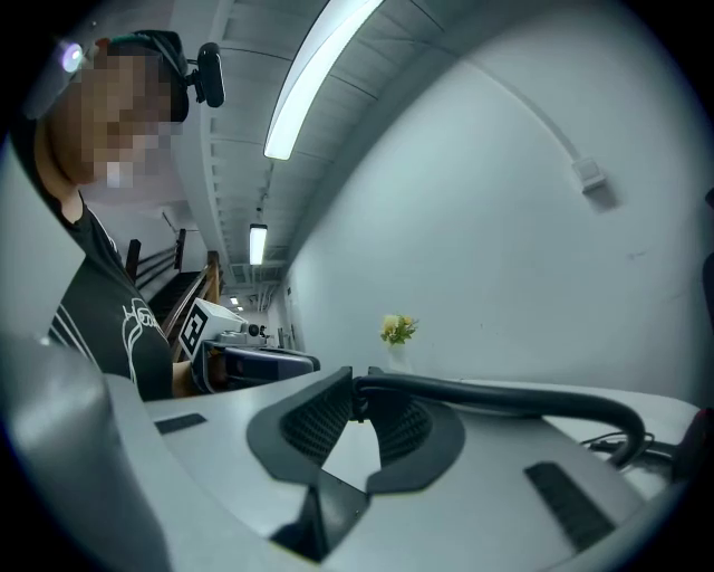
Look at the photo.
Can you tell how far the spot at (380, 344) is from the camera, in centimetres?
around 104 centimetres
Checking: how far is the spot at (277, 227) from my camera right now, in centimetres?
around 235 centimetres
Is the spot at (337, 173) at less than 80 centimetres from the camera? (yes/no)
no
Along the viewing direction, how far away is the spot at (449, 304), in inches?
around 26 inches
